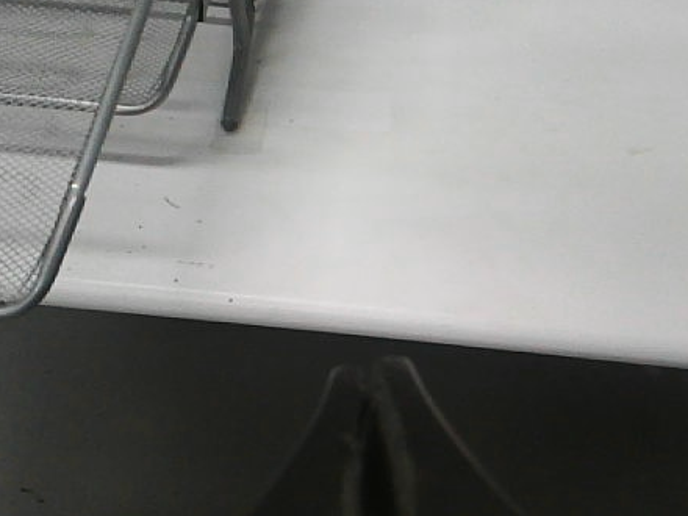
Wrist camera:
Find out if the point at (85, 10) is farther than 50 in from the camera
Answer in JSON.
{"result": false}

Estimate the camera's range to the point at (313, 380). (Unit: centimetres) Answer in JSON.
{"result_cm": 105.7}

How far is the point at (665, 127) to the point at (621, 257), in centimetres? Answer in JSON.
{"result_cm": 9.6}

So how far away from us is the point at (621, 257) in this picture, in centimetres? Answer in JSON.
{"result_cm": 41.0}

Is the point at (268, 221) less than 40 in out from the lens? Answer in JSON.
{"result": true}

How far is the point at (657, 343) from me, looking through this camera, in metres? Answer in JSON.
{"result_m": 0.387}

